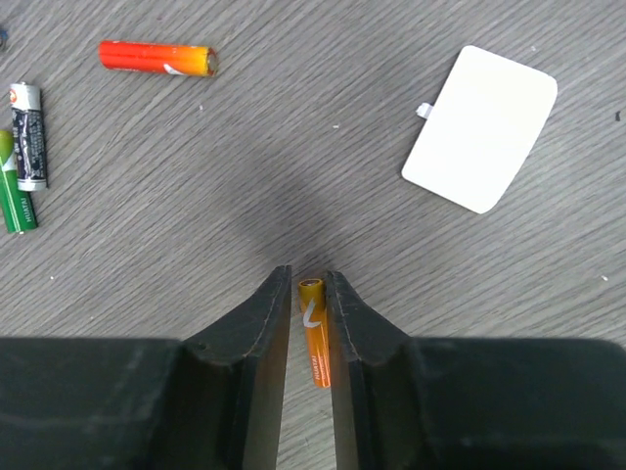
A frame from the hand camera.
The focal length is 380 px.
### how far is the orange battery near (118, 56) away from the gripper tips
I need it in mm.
109 millimeters, roughly.

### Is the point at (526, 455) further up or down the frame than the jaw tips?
In the frame, the point at (526, 455) appears further down.

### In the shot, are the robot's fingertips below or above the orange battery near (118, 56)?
The robot's fingertips appear below the orange battery near (118, 56) in the shot.

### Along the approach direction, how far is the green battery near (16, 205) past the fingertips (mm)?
30 millimeters more.

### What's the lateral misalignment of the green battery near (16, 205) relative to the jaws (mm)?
124 millimeters left.

